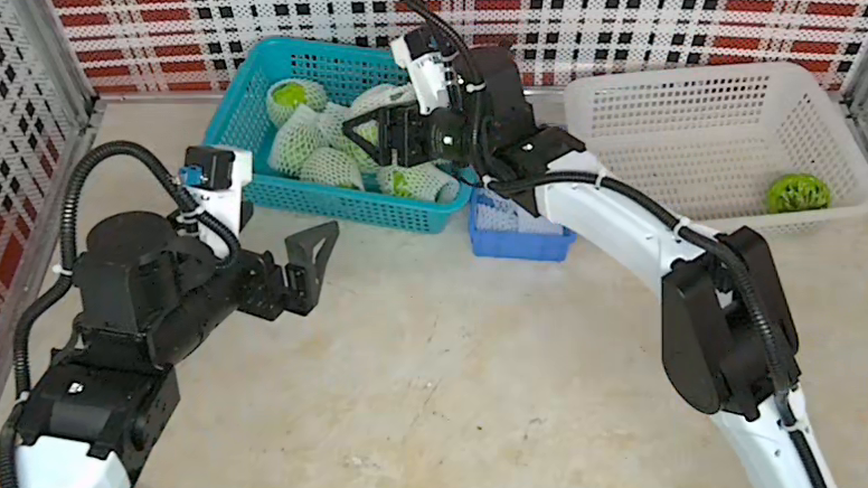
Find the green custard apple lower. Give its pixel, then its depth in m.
(789, 193), 1.031 m
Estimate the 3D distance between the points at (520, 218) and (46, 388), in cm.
62.6
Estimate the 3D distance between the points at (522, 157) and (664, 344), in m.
0.220
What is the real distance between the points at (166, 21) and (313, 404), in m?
0.594
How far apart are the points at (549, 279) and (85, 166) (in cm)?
63.5
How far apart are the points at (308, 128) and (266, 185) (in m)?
0.103
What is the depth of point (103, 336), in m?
0.562
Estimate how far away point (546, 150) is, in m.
0.778
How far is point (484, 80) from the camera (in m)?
0.783
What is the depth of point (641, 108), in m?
1.140
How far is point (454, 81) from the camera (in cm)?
80.3
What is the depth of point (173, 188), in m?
0.616
